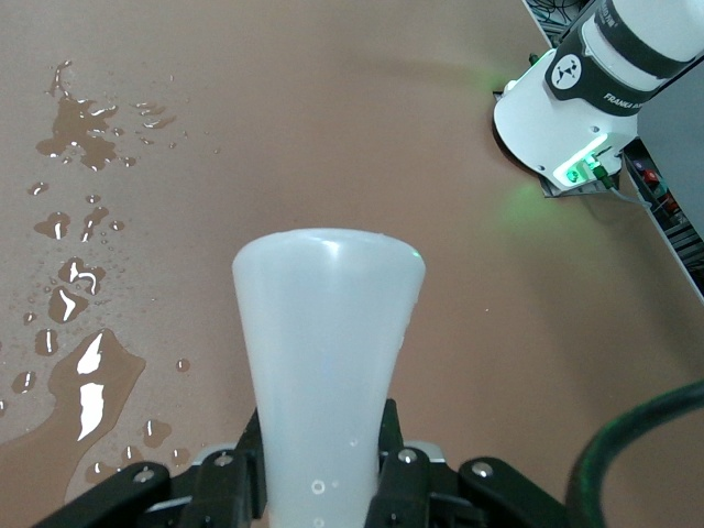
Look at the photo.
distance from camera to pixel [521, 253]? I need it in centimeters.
~50.9 centimeters

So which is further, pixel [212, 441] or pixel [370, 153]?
pixel [370, 153]

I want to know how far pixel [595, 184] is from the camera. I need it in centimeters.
~60.6 centimeters

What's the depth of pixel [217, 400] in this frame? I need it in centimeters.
~32.1 centimeters

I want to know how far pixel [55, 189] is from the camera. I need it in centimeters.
~34.6 centimeters

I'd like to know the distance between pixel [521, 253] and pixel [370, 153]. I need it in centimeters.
~21.6 centimeters

